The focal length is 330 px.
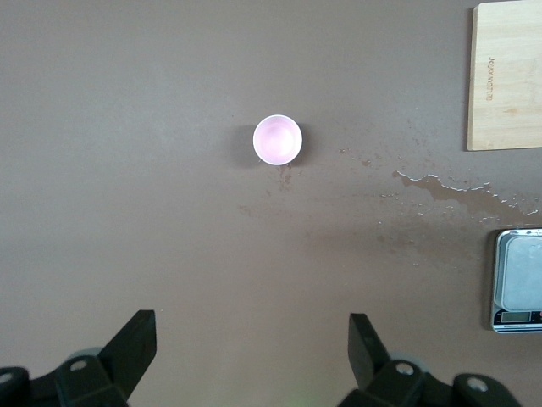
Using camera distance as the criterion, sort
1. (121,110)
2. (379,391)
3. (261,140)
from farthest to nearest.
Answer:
(121,110) > (261,140) > (379,391)

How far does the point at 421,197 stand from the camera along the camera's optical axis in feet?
1.987

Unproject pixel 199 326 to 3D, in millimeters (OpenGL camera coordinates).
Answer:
(-148, -236, -651)

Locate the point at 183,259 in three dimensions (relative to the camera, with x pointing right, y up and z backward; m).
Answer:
(-0.173, -0.101, -0.629)

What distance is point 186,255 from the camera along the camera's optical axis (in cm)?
62.8

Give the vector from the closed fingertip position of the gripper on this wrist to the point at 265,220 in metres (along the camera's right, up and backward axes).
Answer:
(-0.005, 0.038, -0.451)

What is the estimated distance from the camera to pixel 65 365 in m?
0.105

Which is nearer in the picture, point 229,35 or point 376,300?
point 229,35

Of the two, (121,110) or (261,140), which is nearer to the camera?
(261,140)

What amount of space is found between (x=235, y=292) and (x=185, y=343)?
0.151 metres

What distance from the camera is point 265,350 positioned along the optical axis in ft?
2.160

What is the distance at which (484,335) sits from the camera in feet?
2.129

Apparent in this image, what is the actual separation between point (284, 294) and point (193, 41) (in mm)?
489

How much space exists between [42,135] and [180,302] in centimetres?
40.0

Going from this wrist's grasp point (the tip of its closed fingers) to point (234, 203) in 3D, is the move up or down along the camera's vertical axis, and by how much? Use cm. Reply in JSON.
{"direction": "up", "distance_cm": 6.8}

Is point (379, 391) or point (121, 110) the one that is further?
point (121, 110)

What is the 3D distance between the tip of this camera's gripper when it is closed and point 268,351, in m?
0.544

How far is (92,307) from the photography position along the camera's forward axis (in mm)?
646

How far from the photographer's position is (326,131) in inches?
23.12

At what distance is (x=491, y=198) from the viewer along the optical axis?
0.604 m

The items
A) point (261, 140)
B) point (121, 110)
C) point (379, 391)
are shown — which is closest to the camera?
point (379, 391)

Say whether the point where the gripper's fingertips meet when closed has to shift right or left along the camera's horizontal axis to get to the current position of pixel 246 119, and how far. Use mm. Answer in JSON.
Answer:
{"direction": "left", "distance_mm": 37}

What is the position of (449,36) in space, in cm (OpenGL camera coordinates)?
(30.2, 29.3, -55.9)

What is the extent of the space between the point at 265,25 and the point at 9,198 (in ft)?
1.864

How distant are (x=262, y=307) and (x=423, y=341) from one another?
328 millimetres

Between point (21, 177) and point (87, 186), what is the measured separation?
0.124 m

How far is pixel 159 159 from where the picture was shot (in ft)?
1.961
